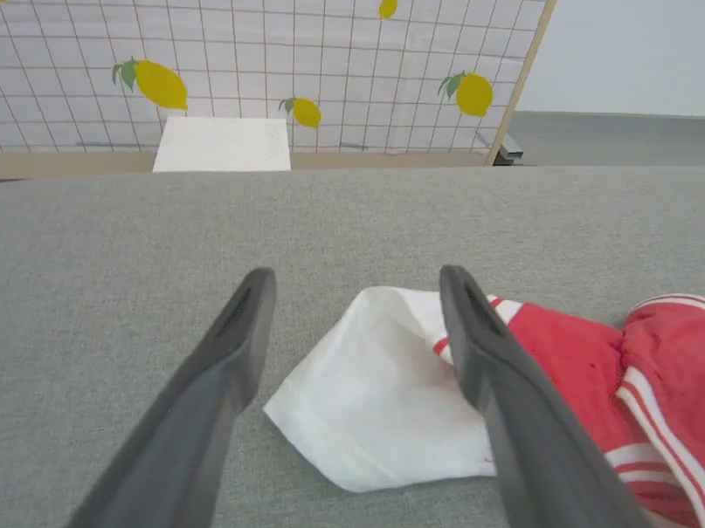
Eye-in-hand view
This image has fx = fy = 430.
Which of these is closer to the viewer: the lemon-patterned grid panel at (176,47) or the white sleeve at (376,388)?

The white sleeve is closer to the camera.

